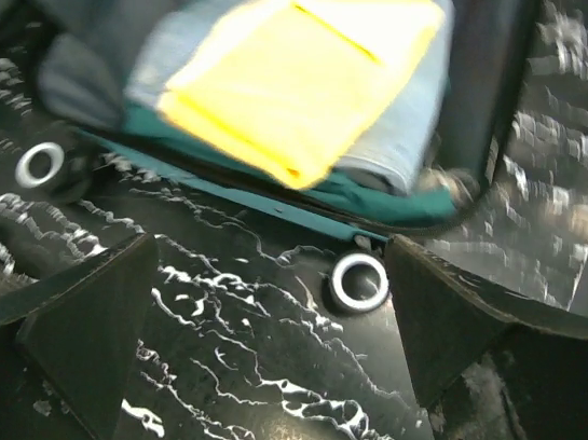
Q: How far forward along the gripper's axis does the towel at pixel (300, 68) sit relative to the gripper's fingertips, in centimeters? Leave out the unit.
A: 19.1
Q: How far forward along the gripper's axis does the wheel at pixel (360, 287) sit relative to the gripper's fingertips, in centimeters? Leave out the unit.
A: 9.5
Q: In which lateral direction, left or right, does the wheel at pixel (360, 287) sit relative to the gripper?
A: right
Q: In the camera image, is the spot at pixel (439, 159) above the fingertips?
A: yes
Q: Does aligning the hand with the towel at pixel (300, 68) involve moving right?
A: yes
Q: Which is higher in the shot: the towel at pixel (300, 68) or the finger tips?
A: the towel at pixel (300, 68)
